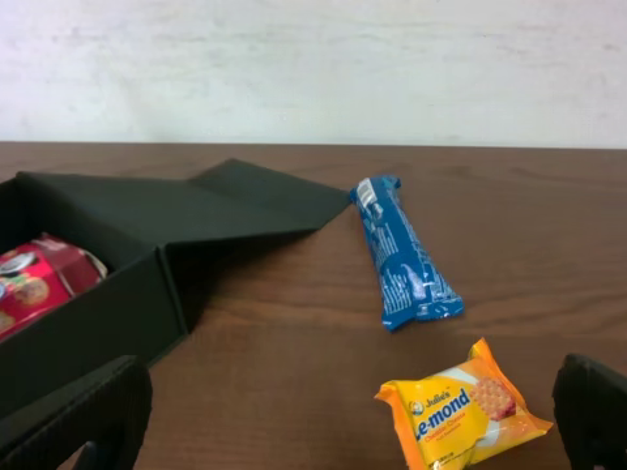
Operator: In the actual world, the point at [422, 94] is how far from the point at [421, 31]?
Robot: ~78 millimeters
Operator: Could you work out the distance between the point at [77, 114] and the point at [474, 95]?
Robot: ~577 millimeters
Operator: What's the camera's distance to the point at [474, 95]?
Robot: ~550 millimeters
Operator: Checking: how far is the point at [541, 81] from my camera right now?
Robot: ~526 millimeters
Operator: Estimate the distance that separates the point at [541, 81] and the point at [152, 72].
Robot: ~526 millimeters
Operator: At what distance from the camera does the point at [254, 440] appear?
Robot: ~245 millimeters
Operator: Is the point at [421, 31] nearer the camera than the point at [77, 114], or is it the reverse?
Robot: the point at [421, 31]
